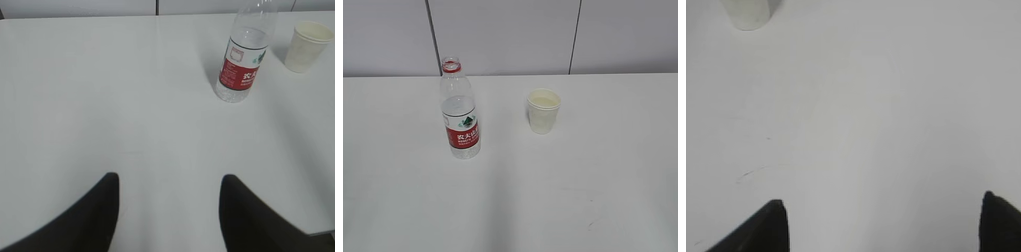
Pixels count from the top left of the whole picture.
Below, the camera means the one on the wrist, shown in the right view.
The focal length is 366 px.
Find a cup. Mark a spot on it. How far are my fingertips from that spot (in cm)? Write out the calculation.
Where the fingertips would meet: pixel (883, 221), depth ≈ 12.1 cm
Cup: pixel (744, 4), depth ≈ 45.6 cm
Forward = object depth − fingertip depth = 45.6 − 12.1 = 33.5 cm
Right of the fingertips ≈ -17.5 cm
Down from the fingertips ≈ -19.8 cm
Total distance = √(forward² + right² + down²) = √(33.5² + (-17.5)² + (-19.8)²) = 42.7 cm
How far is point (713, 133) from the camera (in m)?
0.41
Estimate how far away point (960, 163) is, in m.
0.38
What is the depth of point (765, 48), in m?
0.48
